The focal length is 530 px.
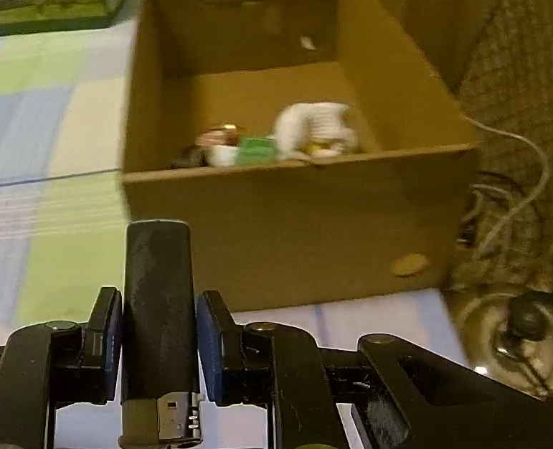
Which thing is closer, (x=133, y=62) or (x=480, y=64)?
(x=133, y=62)

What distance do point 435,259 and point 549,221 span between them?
51.8 centimetres

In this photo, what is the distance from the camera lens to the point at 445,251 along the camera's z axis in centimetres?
35.9

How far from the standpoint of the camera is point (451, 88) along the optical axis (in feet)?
3.53

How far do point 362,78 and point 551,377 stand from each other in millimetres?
363

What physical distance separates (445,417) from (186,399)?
0.06 metres

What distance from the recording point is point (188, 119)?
0.54 m

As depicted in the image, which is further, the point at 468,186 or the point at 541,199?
the point at 541,199

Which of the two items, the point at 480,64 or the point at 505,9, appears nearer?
the point at 505,9

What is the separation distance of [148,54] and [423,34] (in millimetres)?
672

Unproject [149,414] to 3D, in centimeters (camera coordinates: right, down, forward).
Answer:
(-2.6, 4.2, 11.1)

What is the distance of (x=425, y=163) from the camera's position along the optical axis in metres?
0.30

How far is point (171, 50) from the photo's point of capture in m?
0.57

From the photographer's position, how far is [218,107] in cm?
55.0

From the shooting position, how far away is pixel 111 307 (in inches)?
4.44

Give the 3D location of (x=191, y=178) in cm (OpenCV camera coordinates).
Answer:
(-4.5, -2.4, 28.2)

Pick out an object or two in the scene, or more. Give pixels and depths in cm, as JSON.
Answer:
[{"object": "black lighter", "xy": [158, 302], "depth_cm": 12.5}]

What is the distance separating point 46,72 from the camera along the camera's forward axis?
0.62m
